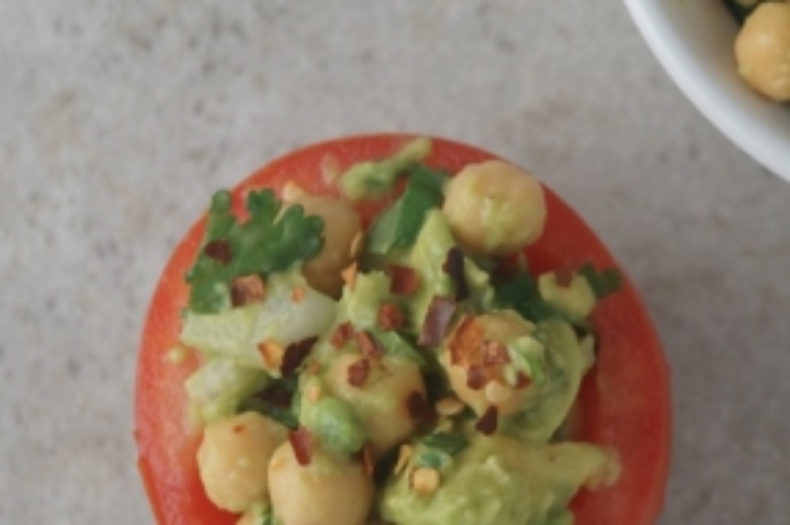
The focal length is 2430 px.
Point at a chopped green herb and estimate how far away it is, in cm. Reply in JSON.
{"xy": [249, 244], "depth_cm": 29.0}
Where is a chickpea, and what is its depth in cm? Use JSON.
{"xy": [788, 51], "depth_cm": 27.3}
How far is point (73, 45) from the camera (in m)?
0.336
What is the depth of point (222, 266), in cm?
29.0
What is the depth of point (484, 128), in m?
0.329
